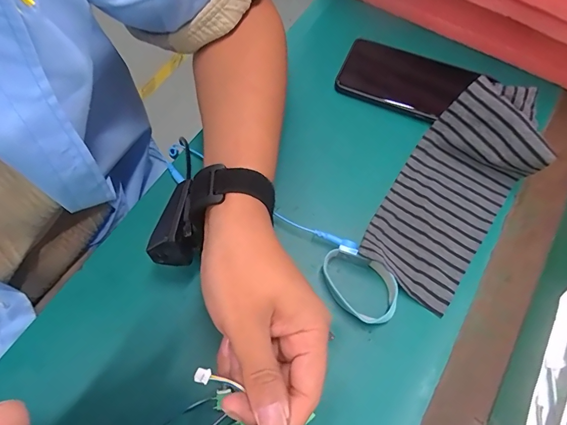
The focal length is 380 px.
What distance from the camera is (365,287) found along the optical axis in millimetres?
331

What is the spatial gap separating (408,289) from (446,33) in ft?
1.038

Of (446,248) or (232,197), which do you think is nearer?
(232,197)

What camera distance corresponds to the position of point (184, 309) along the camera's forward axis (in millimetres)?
324

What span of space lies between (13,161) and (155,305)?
155mm

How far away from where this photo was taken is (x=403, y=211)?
359 mm

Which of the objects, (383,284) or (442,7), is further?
(442,7)

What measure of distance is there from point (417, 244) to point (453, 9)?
10.52 inches

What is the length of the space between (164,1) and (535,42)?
0.364 metres

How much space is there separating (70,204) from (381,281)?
0.875 ft

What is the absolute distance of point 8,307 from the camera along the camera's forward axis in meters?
0.321

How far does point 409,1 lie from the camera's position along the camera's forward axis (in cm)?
43.7

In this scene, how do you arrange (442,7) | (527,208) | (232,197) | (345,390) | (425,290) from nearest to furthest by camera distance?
(232,197)
(345,390)
(425,290)
(527,208)
(442,7)

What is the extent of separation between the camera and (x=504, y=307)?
32.9 cm

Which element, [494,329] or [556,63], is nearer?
[494,329]

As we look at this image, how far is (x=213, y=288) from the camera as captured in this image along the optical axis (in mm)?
228

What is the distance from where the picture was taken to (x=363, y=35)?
1.417 feet

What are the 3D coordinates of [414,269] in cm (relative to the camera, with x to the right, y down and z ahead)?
(11.6, 5.1, 33.6)

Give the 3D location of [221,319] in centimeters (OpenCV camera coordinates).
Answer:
(-3.6, 6.4, 22.4)

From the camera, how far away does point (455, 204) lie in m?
0.365

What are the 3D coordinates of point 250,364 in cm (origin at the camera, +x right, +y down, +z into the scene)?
(-1.9, 8.6, 21.5)

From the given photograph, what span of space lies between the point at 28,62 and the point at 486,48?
0.450 metres

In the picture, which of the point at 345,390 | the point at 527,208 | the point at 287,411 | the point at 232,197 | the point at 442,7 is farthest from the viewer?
the point at 442,7
